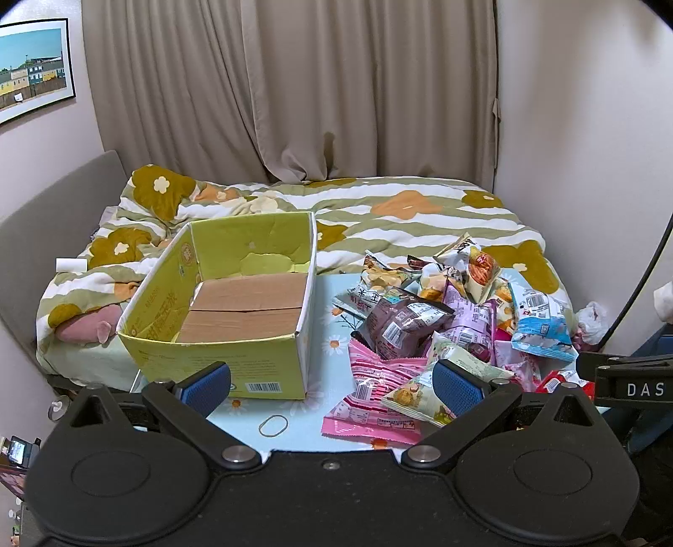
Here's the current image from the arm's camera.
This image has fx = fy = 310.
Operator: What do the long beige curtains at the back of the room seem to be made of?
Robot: Fabric
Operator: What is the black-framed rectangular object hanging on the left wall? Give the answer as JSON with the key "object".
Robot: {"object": "framed picture"}
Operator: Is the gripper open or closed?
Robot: Open
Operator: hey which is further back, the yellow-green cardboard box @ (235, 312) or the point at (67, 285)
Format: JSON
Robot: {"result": "point at (67, 285)"}
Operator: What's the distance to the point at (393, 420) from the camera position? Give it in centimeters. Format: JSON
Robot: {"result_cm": 32.4}
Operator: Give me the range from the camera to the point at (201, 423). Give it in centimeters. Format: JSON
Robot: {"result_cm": 7.2}
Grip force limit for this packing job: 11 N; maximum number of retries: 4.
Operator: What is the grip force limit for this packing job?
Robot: The grip force limit is 11 N.
